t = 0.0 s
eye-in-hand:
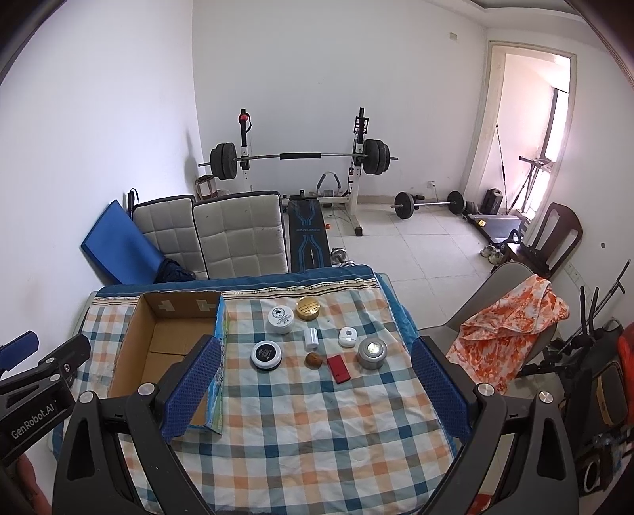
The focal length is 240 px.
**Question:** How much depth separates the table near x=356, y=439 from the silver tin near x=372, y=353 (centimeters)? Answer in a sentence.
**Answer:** Relative to the camera, the silver tin near x=372, y=353 is deeper than the table near x=356, y=439 by 12 cm.

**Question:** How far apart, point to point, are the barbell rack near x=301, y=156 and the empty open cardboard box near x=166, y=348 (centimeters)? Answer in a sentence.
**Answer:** The direct distance between the barbell rack near x=301, y=156 and the empty open cardboard box near x=166, y=348 works out to 183 cm.

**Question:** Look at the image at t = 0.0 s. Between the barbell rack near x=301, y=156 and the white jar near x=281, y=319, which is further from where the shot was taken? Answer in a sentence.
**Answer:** Looking at the white jar near x=281, y=319 and the barbell rack near x=301, y=156, the one further back is the barbell rack.

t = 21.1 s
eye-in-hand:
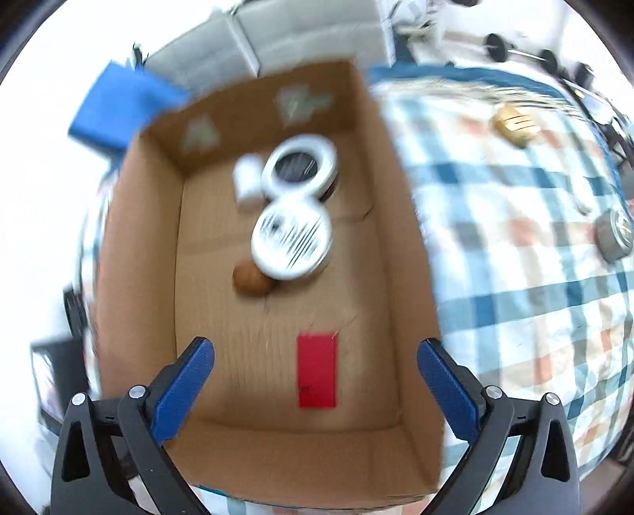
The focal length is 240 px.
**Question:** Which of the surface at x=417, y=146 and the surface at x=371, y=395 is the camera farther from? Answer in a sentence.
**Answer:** In terms of distance to the camera, between the surface at x=417, y=146 and the surface at x=371, y=395 the larger belongs to the surface at x=417, y=146.

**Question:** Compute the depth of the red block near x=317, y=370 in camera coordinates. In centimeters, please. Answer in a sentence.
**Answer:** The distance between the lens and the red block near x=317, y=370 is 22 cm.

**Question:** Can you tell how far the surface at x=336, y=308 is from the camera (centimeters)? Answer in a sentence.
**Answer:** Relative to the camera, the surface at x=336, y=308 sits at a depth of 24 cm.

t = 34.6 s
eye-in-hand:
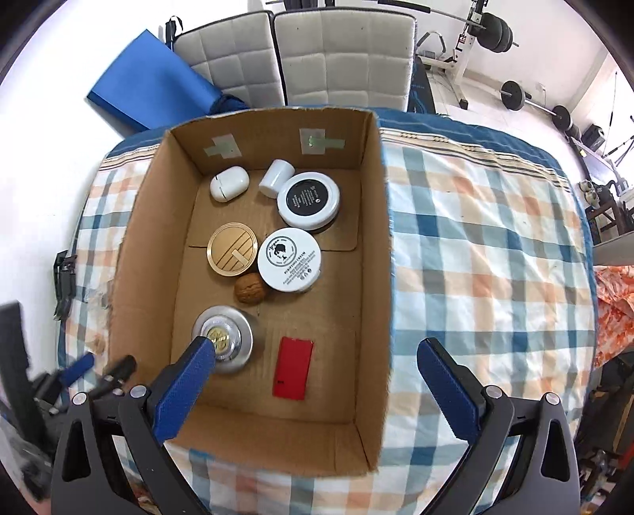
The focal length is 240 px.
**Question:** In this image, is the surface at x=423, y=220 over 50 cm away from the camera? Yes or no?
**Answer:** No

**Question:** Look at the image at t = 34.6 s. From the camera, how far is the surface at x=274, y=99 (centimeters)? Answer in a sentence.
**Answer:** Along the camera's viewing axis, the surface at x=274, y=99 is 74 cm out.

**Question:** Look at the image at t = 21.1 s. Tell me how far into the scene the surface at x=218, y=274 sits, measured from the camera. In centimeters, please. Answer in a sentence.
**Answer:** From the lens, the surface at x=218, y=274 is about 27 cm away.

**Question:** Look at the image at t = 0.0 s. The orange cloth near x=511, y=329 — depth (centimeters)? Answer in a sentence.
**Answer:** Relative to the camera, the orange cloth near x=511, y=329 sits at a depth of 67 cm.

